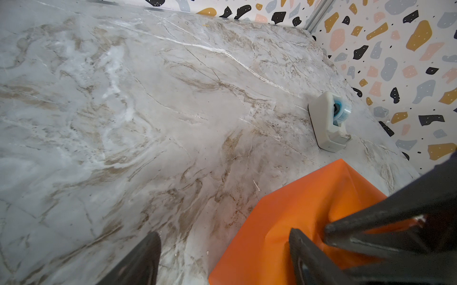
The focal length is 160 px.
Please find the distance between the white tape dispenser and the gripper's fingertips. Tell me briefly.

My estimate: 339 mm.

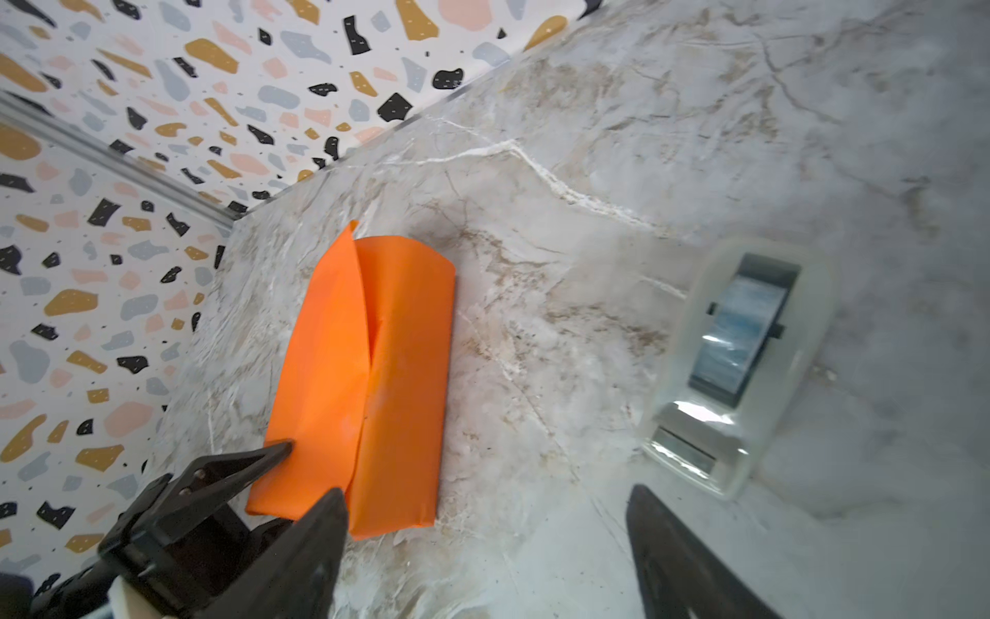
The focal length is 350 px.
Please find the distance between the white plastic tape dispenser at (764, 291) and the gripper's fingertips. Tell me briefly.

My estimate: 142 mm.

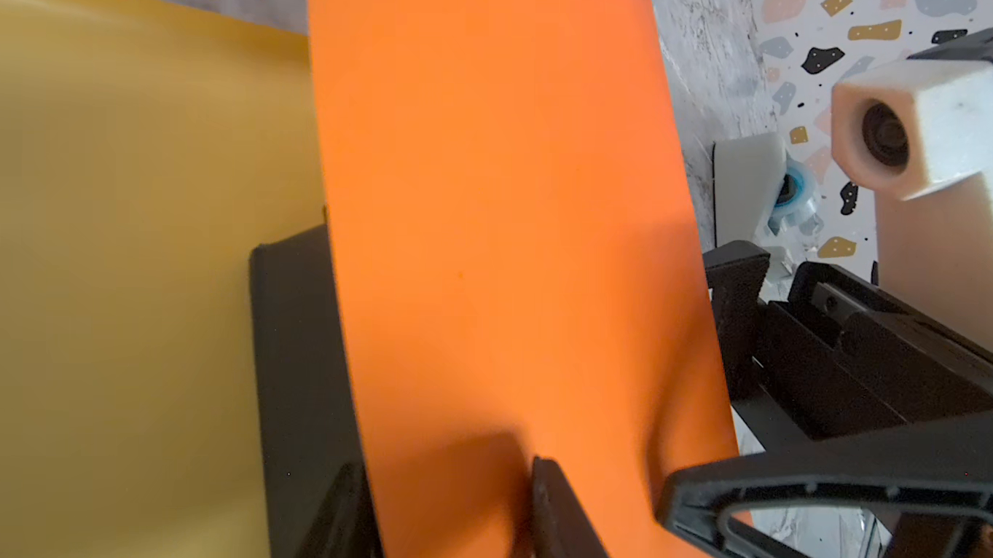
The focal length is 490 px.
Please find the distance between the paper at (531, 341) and the gripper's fingertips. Tell me briefly.

My estimate: 30 mm.

